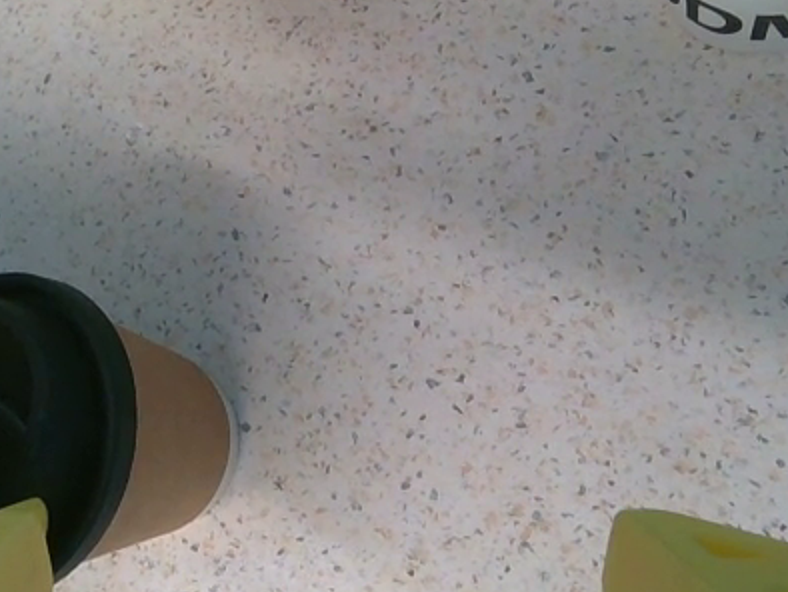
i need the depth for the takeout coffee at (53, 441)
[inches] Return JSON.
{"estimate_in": 7.4}

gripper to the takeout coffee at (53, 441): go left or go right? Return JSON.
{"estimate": "left"}

